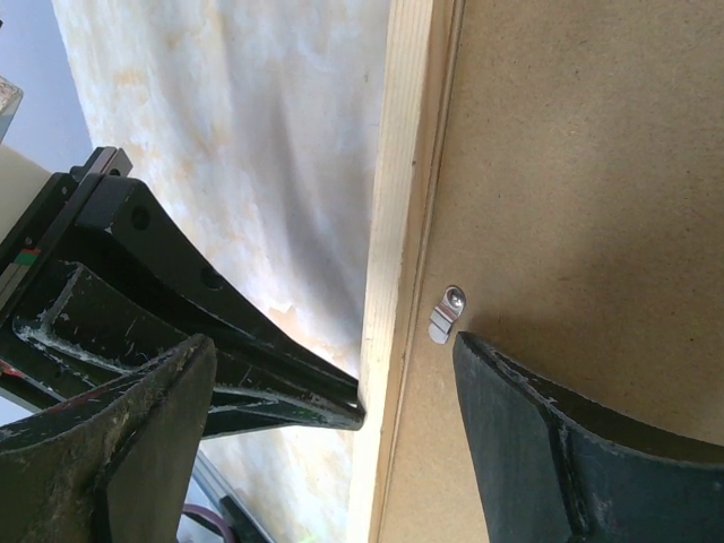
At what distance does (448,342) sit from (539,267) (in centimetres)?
4.4

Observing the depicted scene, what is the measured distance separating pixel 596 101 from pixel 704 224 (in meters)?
0.032

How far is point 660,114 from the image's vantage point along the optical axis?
9.3cm

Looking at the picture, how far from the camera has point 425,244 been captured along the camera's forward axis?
14.9 centimetres

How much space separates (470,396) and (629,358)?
0.133ft

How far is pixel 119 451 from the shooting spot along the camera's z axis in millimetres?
84

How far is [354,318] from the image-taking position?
211 mm

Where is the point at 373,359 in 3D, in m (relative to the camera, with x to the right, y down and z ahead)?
(0.004, 0.031, 0.175)

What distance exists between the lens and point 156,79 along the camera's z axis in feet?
0.966

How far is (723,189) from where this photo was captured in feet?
0.292

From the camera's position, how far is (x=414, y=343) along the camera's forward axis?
6.56 inches

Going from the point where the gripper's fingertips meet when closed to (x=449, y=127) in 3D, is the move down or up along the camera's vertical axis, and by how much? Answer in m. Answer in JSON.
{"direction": "up", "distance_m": 0.060}

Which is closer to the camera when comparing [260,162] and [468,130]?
[468,130]

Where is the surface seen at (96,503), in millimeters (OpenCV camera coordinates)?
(-42, 37, 76)

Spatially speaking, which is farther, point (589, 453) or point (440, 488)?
point (440, 488)

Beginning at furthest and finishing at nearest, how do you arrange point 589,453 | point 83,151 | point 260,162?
point 83,151, point 260,162, point 589,453

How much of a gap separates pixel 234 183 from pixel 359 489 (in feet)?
0.537

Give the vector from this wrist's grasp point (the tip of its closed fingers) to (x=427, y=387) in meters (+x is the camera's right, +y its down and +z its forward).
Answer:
(0.031, 0.019, 0.022)

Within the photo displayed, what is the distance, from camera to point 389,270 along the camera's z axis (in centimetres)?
15.3

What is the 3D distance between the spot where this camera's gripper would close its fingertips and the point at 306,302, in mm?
93

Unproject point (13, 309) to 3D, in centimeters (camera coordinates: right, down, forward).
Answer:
(-8.9, 1.0, 12.1)

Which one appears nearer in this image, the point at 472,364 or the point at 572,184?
the point at 572,184

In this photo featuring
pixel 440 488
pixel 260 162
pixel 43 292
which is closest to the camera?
pixel 43 292

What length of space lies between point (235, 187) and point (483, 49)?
17.1cm

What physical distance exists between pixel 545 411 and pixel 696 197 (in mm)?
49

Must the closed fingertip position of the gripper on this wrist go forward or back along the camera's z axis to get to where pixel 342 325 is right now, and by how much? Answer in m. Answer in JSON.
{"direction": "forward", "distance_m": 0.072}

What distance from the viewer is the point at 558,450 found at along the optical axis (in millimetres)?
79
